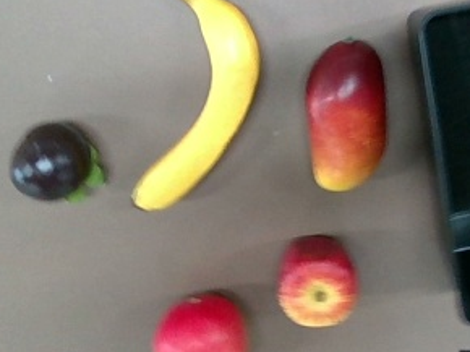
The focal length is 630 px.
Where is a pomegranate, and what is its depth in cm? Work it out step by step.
Position in the image: (201, 341)
Edge pixels: (153, 342), (248, 342)
Size in the image = 248 − 153 = 95 px
Physical size ≈ 7.9 cm
Depth = focal length × physical size ÷ size in the image = 630 × 7.9 ÷ 95 = 52.4 cm
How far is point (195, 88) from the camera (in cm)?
51.7
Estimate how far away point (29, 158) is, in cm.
47.1
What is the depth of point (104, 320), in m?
0.569
